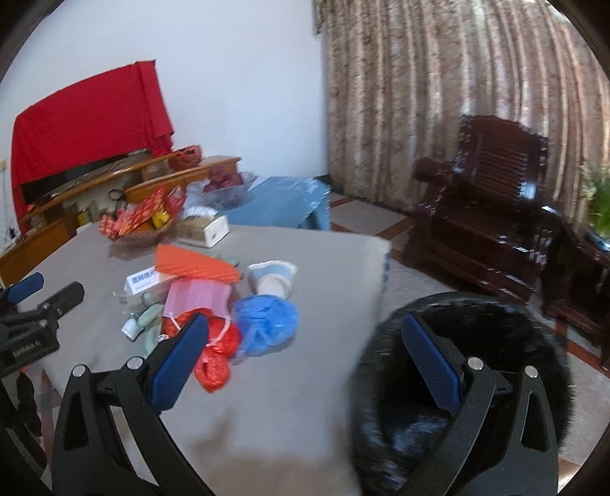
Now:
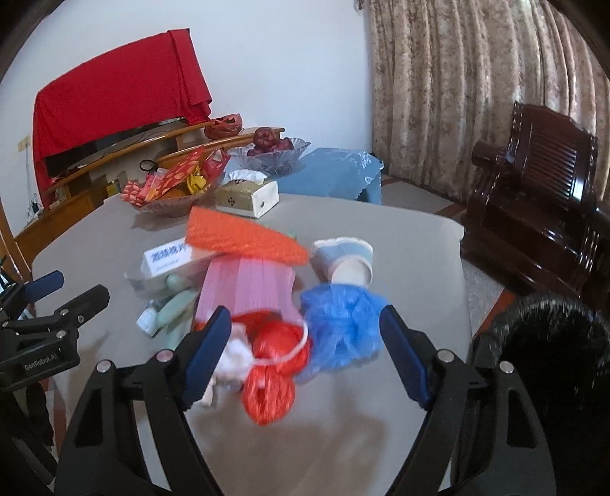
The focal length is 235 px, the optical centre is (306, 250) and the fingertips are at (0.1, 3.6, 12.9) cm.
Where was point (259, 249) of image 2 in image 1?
[204, 272]
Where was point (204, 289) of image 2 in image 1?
[167, 302]
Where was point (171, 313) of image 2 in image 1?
[147, 319]
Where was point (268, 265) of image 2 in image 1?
[210, 283]
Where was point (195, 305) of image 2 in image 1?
[162, 312]
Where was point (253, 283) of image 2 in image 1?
[199, 296]
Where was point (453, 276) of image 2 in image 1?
[365, 286]
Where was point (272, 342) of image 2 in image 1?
[211, 333]
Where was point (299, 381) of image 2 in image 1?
[234, 361]
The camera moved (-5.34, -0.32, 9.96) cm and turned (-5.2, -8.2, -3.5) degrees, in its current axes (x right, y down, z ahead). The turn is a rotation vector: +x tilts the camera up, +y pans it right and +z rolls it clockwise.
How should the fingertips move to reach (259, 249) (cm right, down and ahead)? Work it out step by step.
In image 1: (204, 272)
Lens distortion: too large to triangulate
Estimated depth ~ 22.4 cm
Right of the camera = (x - centre x) * depth / focal length = (259 - 306) * 22.4 / 235 = -4.5 cm
Down from the camera = (y - centre y) * depth / focal length = (249 - 250) * 22.4 / 235 = -0.1 cm
Offset = (right, down, depth) - fingertips = (-4.5, -0.1, 22.4) - (0.1, 3.6, 12.9) = (-4.6, -3.7, 9.5) cm
Between the fingers? no
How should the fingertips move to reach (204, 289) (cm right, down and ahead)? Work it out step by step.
In image 1: (167, 302)
Lens distortion: too large to triangulate
Estimated depth ~ 16.9 cm
Right of the camera ~ -8.0 cm
Down from the camera ~ 3.1 cm
Offset = (right, down, depth) - fingertips = (-8.0, 3.1, 16.9) - (0.1, 3.6, 12.9) = (-8.1, -0.5, 4.0) cm
Between the fingers? no
